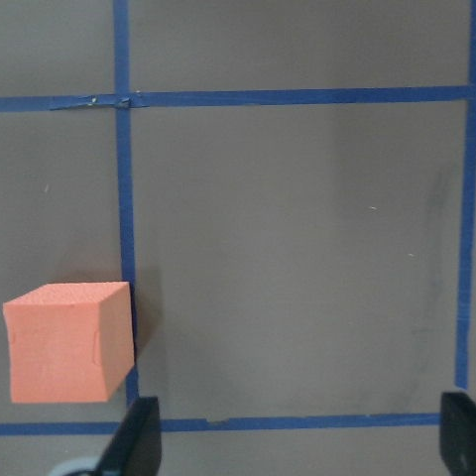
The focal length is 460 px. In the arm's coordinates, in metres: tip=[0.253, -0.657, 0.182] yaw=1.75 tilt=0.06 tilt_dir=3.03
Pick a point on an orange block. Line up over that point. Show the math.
Orange block: at (68, 340)
Spot straight below the gripper: (277, 308)
Gap right in the image ≈ -0.127 m
Gap up in the image ≈ -0.004 m
Image right, in the arm's axes = (cos(yaw), sin(yaw)) = (cos(1.75), sin(1.75)) = (-0.178, 0.984)
Image up, in the arm's axes = (-sin(yaw), cos(yaw)) = (-0.984, -0.178)
Move = gap right × image right + gap up × image up = -0.127 × (-0.178, 0.984) + (-0.004) × (-0.984, -0.178) = (0.027, -0.124) m
Target = tip + move = (0.253, -0.657) + (0.027, -0.124) = (0.280, -0.781) m
Distance to move = √(0.027² + (-0.124)²) = 0.127 m
Already lined up (within 0.02 m)? 0.127 ≥ 0.02, so no
